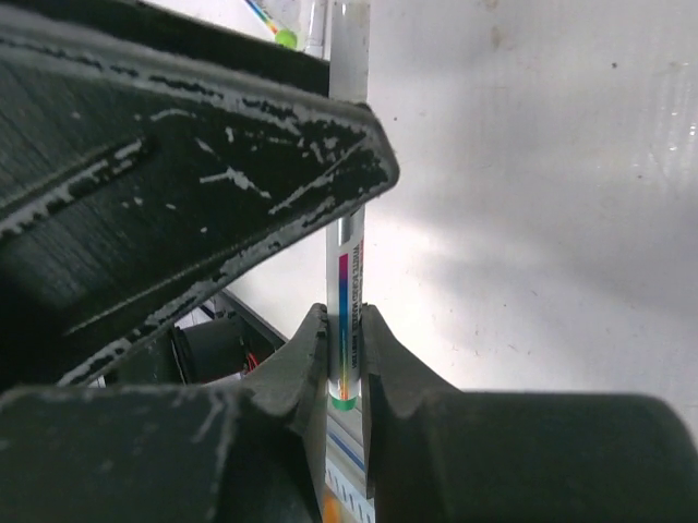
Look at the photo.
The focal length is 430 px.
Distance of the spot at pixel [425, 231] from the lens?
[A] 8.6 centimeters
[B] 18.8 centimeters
B
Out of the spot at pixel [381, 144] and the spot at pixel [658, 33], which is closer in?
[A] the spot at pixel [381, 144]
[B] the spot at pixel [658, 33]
A
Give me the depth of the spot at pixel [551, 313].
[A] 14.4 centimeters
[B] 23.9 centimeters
A
